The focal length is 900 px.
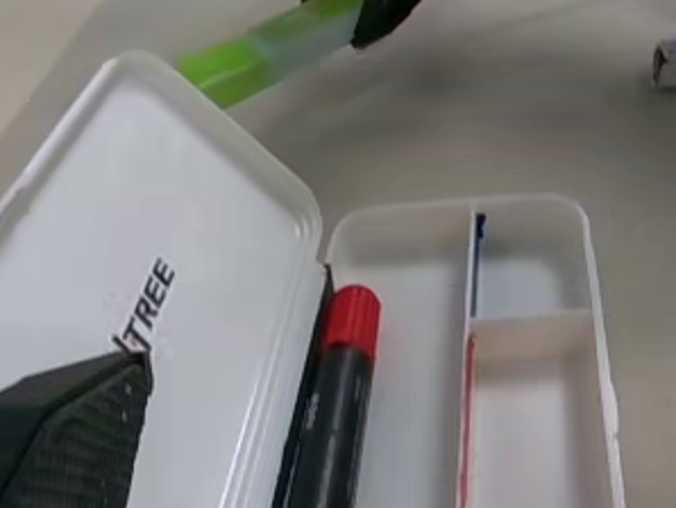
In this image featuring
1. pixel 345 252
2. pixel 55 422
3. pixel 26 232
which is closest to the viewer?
pixel 55 422

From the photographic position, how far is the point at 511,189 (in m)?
0.306

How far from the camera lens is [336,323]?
246 millimetres

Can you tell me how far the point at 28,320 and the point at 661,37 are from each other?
285 millimetres

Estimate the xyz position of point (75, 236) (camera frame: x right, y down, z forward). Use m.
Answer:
(-0.056, -0.003, 0.198)

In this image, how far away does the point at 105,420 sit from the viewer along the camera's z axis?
0.088 meters

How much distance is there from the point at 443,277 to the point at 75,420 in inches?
8.07

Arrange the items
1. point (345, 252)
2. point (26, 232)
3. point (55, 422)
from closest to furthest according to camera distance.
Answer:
point (55, 422), point (26, 232), point (345, 252)

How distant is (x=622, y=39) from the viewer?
37.0 centimetres

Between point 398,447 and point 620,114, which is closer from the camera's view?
point 398,447

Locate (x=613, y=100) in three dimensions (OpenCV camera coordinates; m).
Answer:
(0.104, -0.057, 0.337)

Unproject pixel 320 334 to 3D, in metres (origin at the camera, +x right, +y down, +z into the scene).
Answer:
(-0.005, 0.023, 0.246)

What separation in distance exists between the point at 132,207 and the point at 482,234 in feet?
0.364

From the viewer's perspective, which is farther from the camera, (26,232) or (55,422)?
(26,232)

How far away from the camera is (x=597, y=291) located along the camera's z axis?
0.244 meters

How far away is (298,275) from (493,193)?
0.089 metres

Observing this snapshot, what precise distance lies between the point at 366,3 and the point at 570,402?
18.0 cm

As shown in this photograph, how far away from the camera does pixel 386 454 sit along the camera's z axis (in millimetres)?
233

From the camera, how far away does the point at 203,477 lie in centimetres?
19.1

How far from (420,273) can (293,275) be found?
0.049 metres

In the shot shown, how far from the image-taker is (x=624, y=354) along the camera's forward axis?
0.765ft

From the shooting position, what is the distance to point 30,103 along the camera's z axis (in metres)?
0.452
